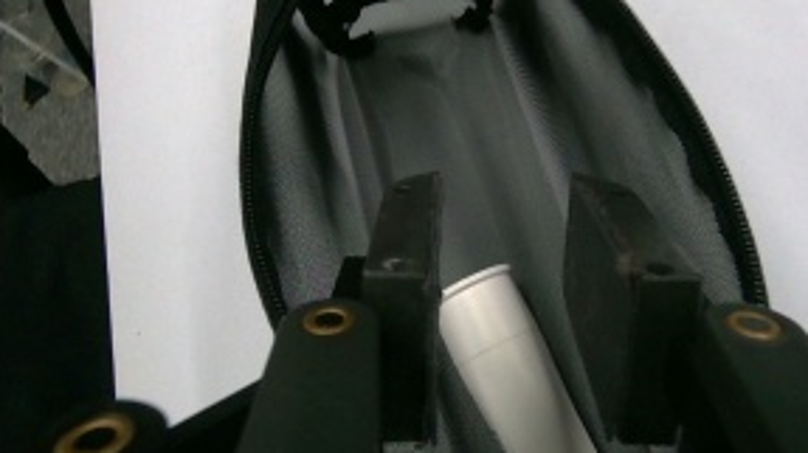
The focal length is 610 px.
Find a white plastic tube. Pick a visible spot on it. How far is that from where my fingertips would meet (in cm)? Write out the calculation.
Where the fingertips would meet: at (492, 212), depth ≈ 11.2 cm
White plastic tube: at (491, 339), depth ≈ 15.5 cm
Forward = object depth − fingertip depth = 15.5 − 11.2 = 4.3 cm
Right of the fingertips ≈ 0.3 cm
Down from the fingertips ≈ 3.5 cm
Distance = √(forward² + right² + down²) = √(4.3² + 0.3² + 3.5²) = 5.6 cm
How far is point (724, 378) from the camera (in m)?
0.06
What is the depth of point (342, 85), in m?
0.21
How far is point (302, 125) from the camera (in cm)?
18.7
